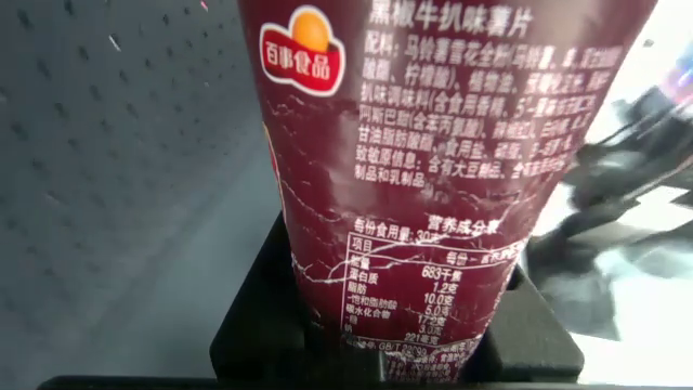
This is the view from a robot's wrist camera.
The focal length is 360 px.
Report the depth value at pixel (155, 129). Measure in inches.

10.7 inches

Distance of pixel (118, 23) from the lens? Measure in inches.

8.3 inches

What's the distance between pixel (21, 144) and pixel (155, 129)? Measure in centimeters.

9.6 centimeters

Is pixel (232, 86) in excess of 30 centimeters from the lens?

Yep

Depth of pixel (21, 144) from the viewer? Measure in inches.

7.1 inches

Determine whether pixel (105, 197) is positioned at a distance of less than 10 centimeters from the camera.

Nope

